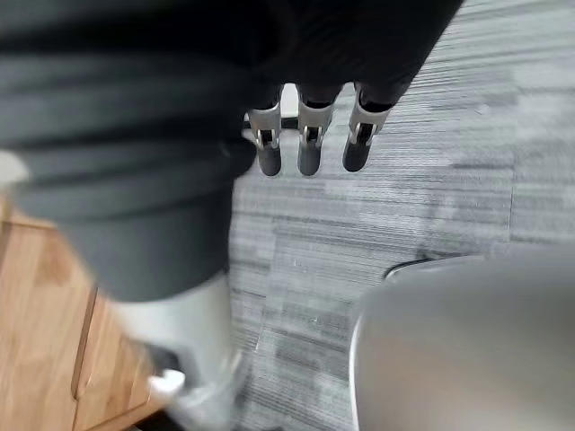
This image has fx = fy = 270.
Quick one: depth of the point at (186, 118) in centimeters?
The point at (186, 118) has a depth from the camera of 4.9 centimeters.

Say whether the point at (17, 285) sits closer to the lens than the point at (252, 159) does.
no

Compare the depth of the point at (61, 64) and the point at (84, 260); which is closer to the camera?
Between the point at (61, 64) and the point at (84, 260), the lens is nearest to the point at (61, 64).

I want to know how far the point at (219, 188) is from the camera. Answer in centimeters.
The point at (219, 188) has a depth from the camera of 6.4 centimeters.

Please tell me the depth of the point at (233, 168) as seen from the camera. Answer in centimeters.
Seen from the camera, the point at (233, 168) lies at a depth of 6.4 centimeters.

